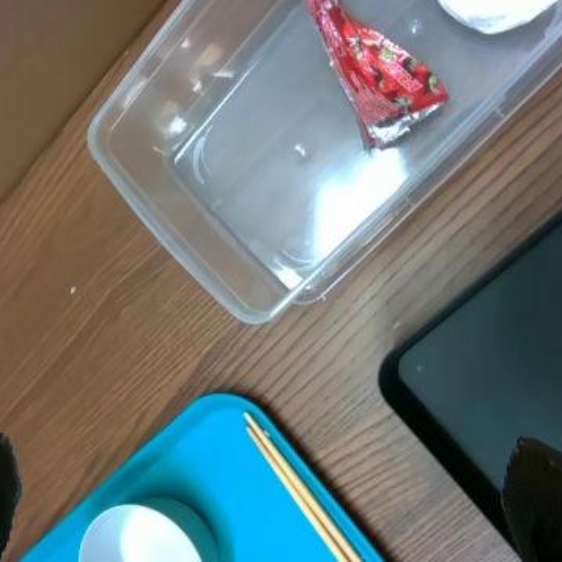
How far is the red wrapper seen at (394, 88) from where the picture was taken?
0.361 metres
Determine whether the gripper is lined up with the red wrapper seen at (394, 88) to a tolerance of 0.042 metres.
no
